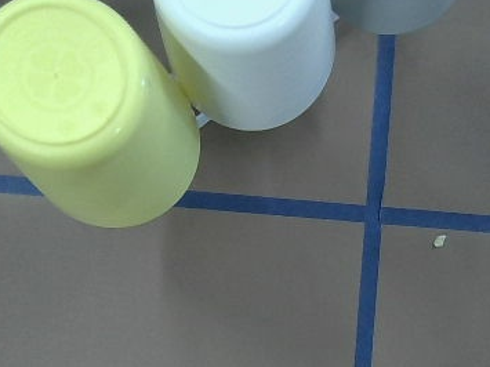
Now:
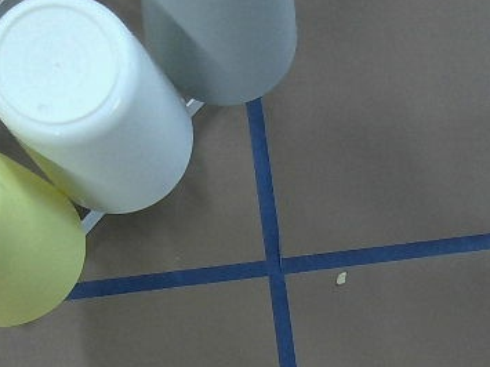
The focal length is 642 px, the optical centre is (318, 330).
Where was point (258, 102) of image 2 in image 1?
[392, 33]
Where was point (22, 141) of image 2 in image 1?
[170, 31]
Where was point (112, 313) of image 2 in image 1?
[198, 228]
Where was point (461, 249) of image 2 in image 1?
out of view
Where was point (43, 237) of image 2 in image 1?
[168, 145]
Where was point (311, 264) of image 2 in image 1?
[411, 219]
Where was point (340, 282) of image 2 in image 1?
[437, 244]
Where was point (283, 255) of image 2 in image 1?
[384, 204]
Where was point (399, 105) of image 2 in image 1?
out of view
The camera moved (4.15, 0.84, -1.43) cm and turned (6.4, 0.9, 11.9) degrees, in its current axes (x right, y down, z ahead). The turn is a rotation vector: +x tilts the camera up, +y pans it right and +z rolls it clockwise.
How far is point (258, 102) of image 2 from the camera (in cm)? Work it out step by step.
Same point in image 1: (392, 33)
Lens distortion: small
Corrected for the turn = (392, 33) rotated by (-6.4, -0.9, -11.9) degrees = (326, 109)
Shift in x = 326 - 258 = 68 px
Pixels from centre = 326 - 318 = 8 px
Depth = (focal length * move right - pixels from centre * move ahead) / shift = (642 * 4.15 - 8 * (-1.43)) / 68 = (2664.3 - (-11.44)) / 68 = 2675.74 / 68 = 39.3 cm
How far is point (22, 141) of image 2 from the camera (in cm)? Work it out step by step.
Same point in image 1: (170, 31)
Lens distortion: small
Corrected for the turn = (170, 31) rotated by (-6.4, -0.9, -11.9) degrees = (117, 149)
Shift in x = 117 - 22 = 95 px
Pixels from centre = 117 - 318 = -201 px
Depth = (focal length * move right - pixels from centre * move ahead) / shift = (642 * 4.15 - (-201) * (-1.43)) / 95 = (2664.3 - 287.43) / 95 = 2376.87 / 95 = 25.0 cm
